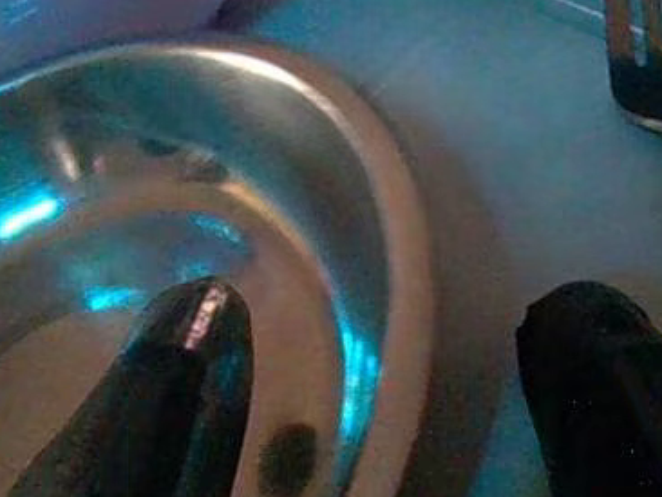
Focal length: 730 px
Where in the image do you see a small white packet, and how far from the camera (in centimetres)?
not in this picture

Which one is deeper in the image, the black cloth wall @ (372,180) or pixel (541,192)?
black cloth wall not found

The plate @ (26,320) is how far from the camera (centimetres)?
16.3 centimetres

